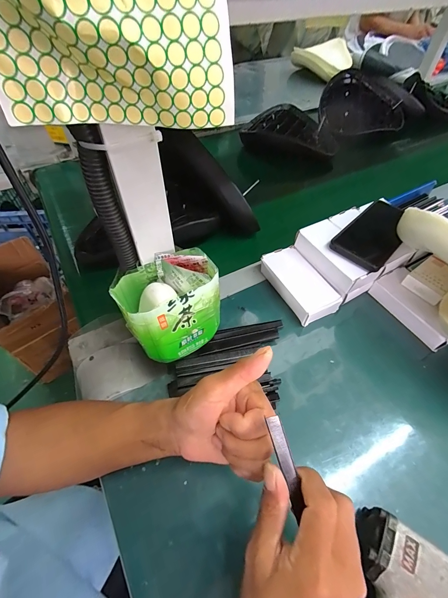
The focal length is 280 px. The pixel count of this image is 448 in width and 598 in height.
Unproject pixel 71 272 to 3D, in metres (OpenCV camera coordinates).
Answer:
(-0.405, -0.070, 0.750)

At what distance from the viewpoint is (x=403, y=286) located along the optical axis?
1.399 feet

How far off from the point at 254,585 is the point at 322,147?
0.834 meters

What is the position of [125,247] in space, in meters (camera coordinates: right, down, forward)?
(-0.104, -0.055, 0.300)

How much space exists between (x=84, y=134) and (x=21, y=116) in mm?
38

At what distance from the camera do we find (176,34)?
0.523ft

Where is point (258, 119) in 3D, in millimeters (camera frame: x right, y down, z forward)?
(102, -528, 833)

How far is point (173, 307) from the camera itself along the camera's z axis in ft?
0.914

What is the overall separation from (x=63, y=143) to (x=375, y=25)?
235.2 centimetres

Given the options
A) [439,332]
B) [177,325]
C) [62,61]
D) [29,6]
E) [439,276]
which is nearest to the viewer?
[29,6]

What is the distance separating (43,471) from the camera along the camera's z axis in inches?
10.29

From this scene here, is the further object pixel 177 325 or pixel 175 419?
pixel 177 325

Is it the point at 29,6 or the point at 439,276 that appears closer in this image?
the point at 29,6

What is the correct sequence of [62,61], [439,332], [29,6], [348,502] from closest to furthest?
[29,6]
[62,61]
[348,502]
[439,332]

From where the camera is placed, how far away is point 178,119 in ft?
0.620

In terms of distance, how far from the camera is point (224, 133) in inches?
35.71

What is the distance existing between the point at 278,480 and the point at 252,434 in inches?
1.30

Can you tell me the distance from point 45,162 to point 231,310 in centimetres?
66.5

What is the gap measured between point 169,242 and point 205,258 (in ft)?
0.145

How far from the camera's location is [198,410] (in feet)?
0.734

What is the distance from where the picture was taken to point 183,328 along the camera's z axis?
303 mm

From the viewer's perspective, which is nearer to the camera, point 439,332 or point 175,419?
point 175,419

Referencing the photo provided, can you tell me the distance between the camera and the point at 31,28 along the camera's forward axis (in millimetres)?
155
